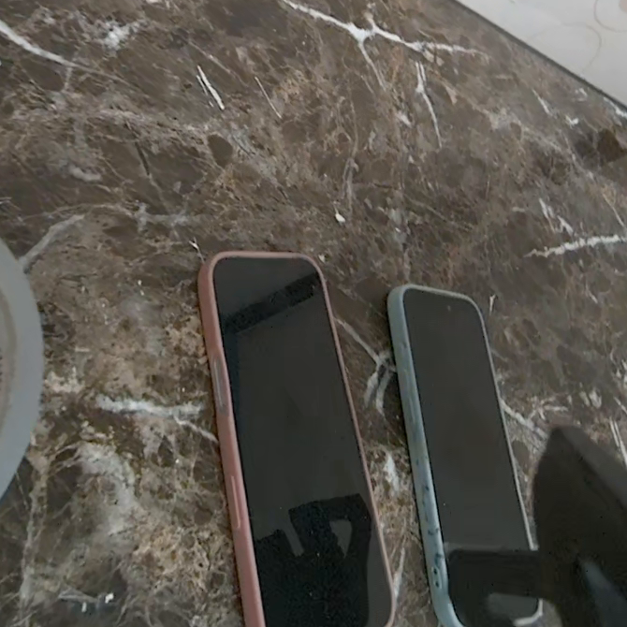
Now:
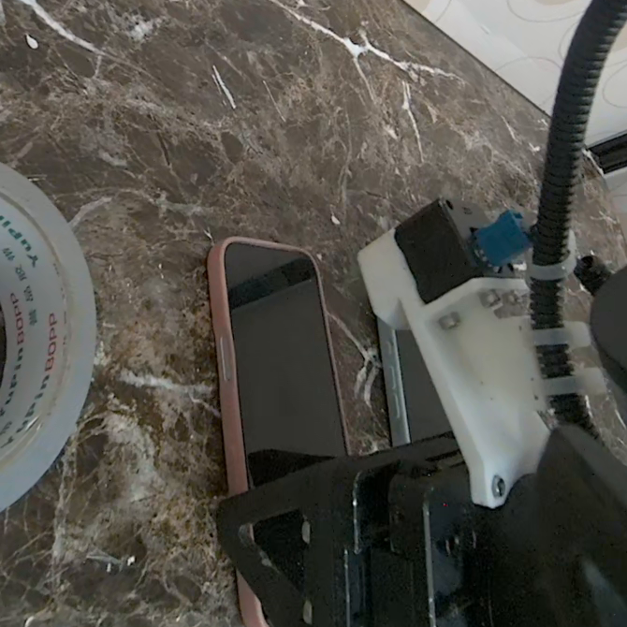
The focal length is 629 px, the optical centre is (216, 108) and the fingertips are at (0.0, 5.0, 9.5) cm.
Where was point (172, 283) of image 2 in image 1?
[154, 299]
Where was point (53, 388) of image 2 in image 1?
out of view
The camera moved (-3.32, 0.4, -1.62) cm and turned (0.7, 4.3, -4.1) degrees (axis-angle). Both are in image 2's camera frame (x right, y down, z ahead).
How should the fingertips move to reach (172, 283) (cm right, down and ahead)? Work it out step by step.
Match in image 1: (154, 299)
Lens distortion: small
Corrected for the turn = (154, 299) rotated by (-0.7, -4.3, 4.1) degrees = (92, 303)
Disparity in x = 92 - 172 = -80 px
Pixels from centre = 92 - 216 = -124 px
Depth = (focal length × move right - pixels from centre × move ahead) / disparity = (629 × (-3.32) - (-124) × (-1.62)) / (-80) = (-2088.28 - 200.88) / (-80) = -2289.16 / (-80) = 28.6 cm
Right of the camera ≈ -2.0 cm
Down from the camera ≈ 7.4 cm
From the fingertips = (right, down, depth) - fingertips = (-2.0, 7.4, 28.6) - (0.0, 5.0, 9.5) = (-2.0, 2.4, 19.1) cm
Between the fingers? no
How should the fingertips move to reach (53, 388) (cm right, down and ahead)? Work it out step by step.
Match in image 1: out of view, so can't triangulate
Depth ≈ 18.7 cm
Right of the camera ≈ -4.8 cm
Down from the camera ≈ 7.8 cm
From the fingertips = (right, down, depth) - fingertips = (-4.8, 7.8, 18.7) - (0.0, 5.0, 9.5) = (-4.8, 2.8, 9.2) cm
Between the fingers? no
